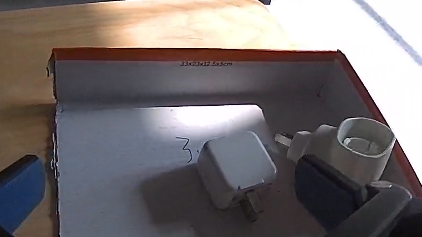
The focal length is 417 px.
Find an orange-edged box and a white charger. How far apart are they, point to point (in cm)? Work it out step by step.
Orange-edged box: pixel (195, 57), depth ≈ 29.5 cm
White charger: pixel (235, 171), depth ≈ 24.2 cm
Offset in the image plane ≈ 7.2 cm
Depth offset = 29.5 − 24.2 = 5.3 cm
Distance = √(offset in the image plane² + depth offset²) = √(7.2² + 5.3²) = 8.9 cm
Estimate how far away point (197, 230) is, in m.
0.236
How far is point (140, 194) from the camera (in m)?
0.249
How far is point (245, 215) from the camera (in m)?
0.243
